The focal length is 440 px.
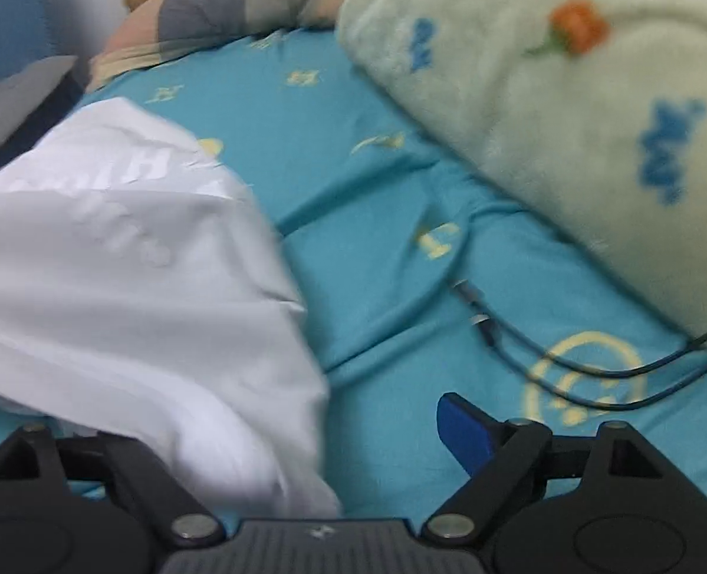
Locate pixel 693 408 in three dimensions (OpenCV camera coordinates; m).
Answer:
(0.205, 0.070, 0.196)

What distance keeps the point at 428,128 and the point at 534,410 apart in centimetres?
27.1

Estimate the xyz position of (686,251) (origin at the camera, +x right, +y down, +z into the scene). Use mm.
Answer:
(186, -21, 192)

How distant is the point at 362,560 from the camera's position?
0.050 meters

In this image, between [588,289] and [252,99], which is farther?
[252,99]

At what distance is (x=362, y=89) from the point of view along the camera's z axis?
0.474m

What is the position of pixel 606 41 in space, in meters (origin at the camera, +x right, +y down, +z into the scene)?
(0.162, -0.155, 0.211)

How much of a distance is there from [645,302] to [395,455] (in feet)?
0.627

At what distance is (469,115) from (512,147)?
51mm

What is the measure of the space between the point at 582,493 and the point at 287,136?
1.339 ft

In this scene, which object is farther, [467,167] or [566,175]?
[467,167]

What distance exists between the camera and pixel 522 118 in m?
0.273

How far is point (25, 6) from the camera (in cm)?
71.0

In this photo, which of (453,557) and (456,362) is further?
(456,362)

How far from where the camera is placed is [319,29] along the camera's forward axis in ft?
2.138

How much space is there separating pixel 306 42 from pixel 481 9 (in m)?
0.405

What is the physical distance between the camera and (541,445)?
8.3 cm

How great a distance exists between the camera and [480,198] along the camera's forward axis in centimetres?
34.0

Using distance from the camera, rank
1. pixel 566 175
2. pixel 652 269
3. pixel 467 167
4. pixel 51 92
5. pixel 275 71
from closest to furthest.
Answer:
pixel 652 269, pixel 566 175, pixel 467 167, pixel 275 71, pixel 51 92

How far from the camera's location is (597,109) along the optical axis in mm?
223

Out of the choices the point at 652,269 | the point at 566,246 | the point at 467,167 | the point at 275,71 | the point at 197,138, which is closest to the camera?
the point at 652,269

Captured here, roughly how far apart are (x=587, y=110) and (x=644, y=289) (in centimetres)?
11.6

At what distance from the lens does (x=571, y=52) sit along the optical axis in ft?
0.753
